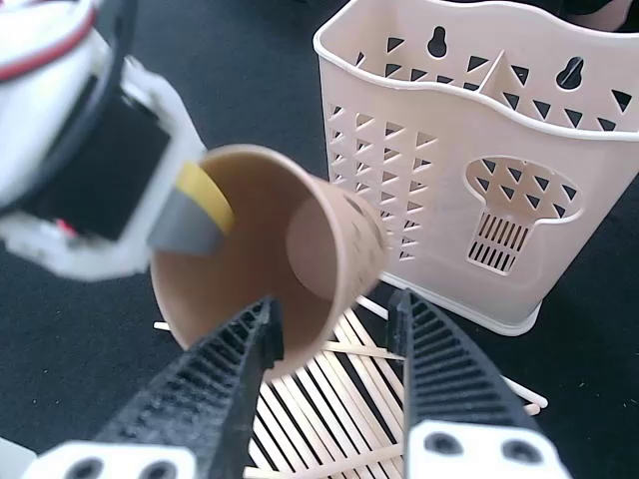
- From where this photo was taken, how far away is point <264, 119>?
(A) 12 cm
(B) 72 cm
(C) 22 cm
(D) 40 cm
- D
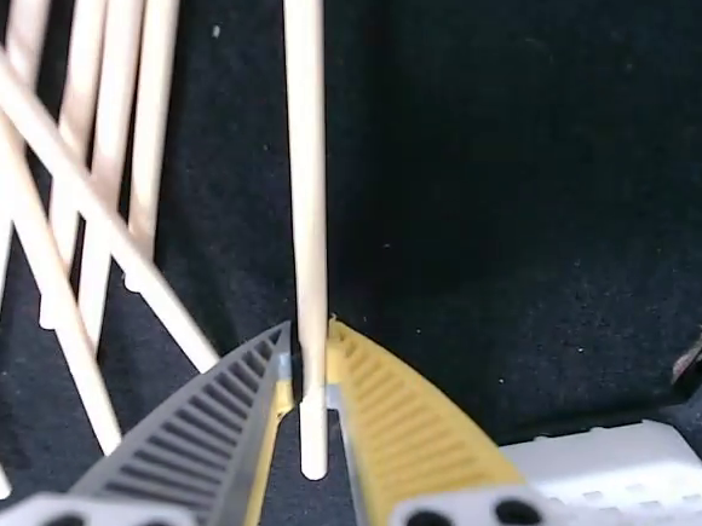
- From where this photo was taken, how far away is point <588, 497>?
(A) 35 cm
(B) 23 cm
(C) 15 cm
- C
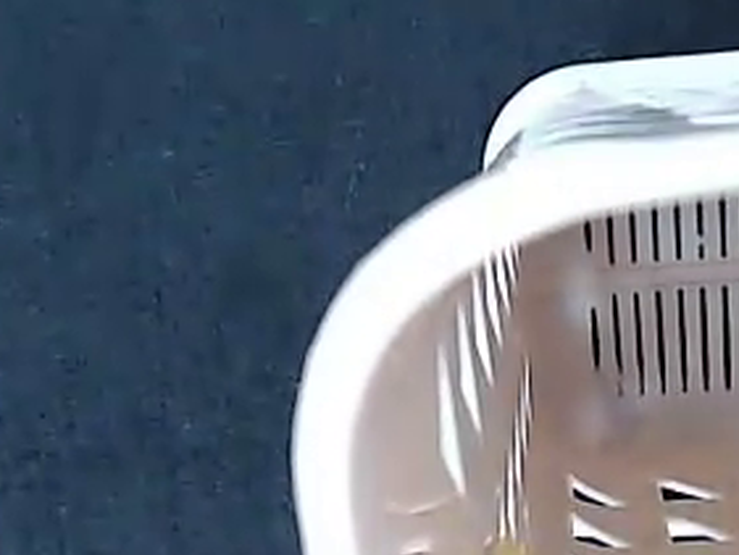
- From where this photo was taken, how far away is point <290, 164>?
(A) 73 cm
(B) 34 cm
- B
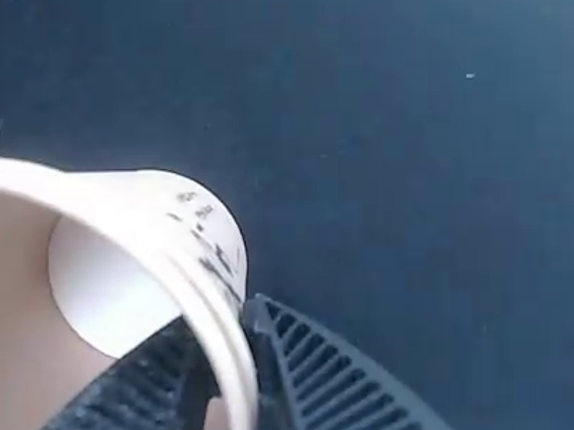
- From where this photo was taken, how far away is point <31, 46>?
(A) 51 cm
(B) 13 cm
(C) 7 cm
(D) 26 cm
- D
